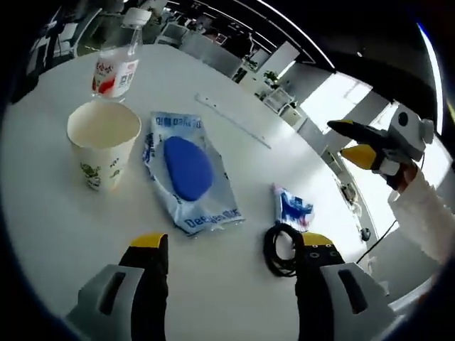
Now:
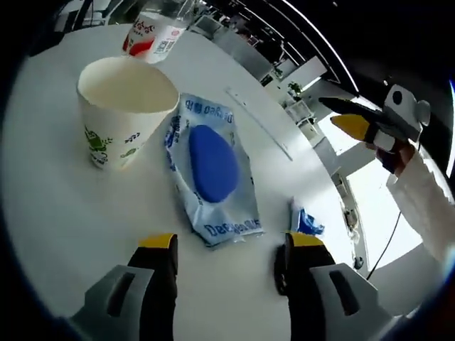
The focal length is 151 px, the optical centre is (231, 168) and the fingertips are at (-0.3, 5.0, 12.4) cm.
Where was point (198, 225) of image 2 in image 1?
[179, 221]
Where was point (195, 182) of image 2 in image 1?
[174, 187]
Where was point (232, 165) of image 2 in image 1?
[206, 165]
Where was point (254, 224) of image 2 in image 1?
[232, 213]
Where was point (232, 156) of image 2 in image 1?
[205, 158]
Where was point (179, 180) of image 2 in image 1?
[159, 187]
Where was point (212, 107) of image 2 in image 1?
[180, 118]
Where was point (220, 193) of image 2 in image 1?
[196, 192]
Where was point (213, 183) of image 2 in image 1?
[189, 185]
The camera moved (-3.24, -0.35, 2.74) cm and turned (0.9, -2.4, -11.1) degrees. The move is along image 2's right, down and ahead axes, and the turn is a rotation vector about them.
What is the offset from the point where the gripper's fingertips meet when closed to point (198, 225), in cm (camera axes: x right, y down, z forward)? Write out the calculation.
Same point in image 1: (179, 221)
Lens distortion: too large to triangulate
Estimated depth ~ 13.3 cm
Right of the camera ~ -3.2 cm
Down from the camera ~ 5.4 cm
Offset = (right, down, depth) - fingertips = (-3.2, 5.4, 13.3) - (-0.3, 5.0, 12.4) = (-2.9, 0.4, 0.9) cm
Would closing now pinch that exact spot? maybe
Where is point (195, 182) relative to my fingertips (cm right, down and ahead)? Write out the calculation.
Same point in image 1: (174, 187)
Lens distortion: too large to triangulate
Estimated depth ~ 16.2 cm
Right of the camera = (x - centre x) * depth / focal length = (195 - 231) * 16.2 / 151 = -3.9 cm
Down from the camera = (y - centre y) * depth / focal length = (182 - 168) * 16.2 / 151 = 1.5 cm
Offset = (right, down, depth) - fingertips = (-3.9, 1.5, 16.2) - (-0.3, 5.0, 12.4) = (-3.6, -3.5, 3.8) cm
Would closing now pinch that exact spot? no
